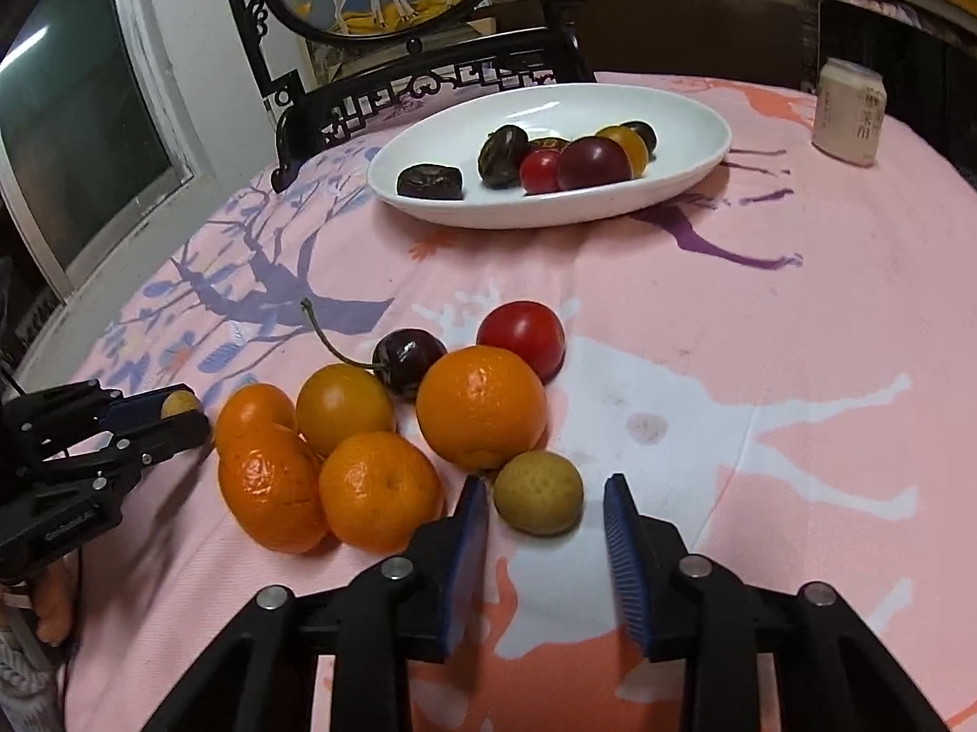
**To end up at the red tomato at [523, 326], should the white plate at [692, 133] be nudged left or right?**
left

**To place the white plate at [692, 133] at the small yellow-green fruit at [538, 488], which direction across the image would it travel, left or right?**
left

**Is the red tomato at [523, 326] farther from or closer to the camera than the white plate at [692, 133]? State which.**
closer

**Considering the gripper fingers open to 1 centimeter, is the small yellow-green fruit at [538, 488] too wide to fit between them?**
yes

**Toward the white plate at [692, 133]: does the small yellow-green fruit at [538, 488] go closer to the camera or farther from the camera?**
farther

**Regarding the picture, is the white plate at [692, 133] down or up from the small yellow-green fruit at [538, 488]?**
up

